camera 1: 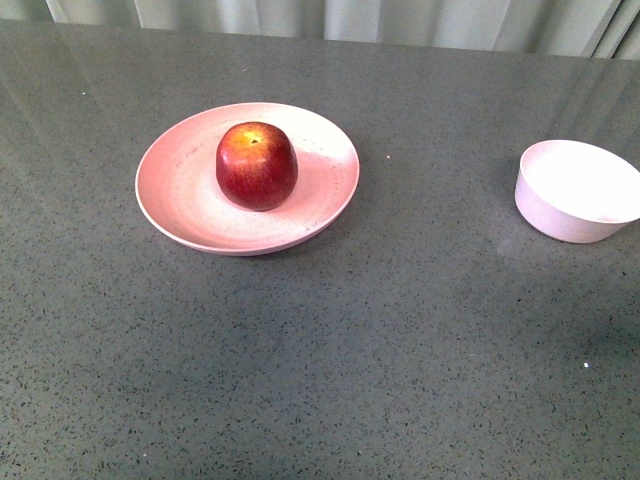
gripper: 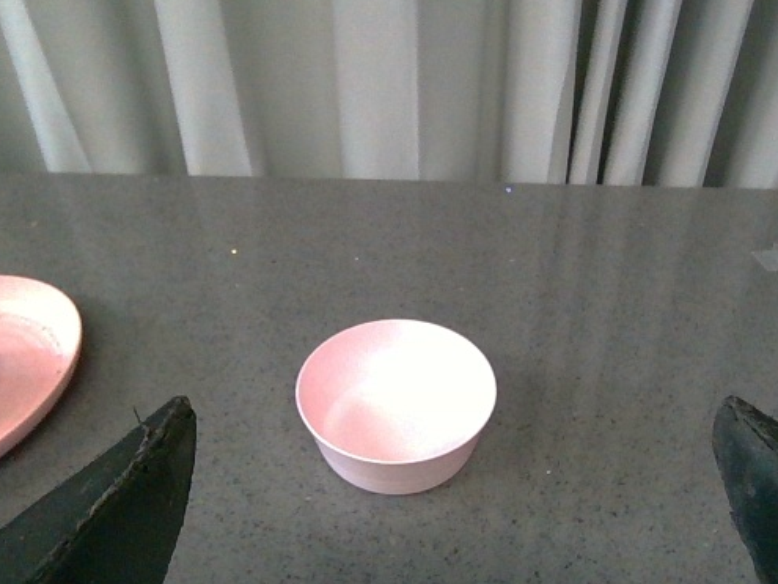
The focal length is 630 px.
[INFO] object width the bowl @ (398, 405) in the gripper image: 4.8 in.
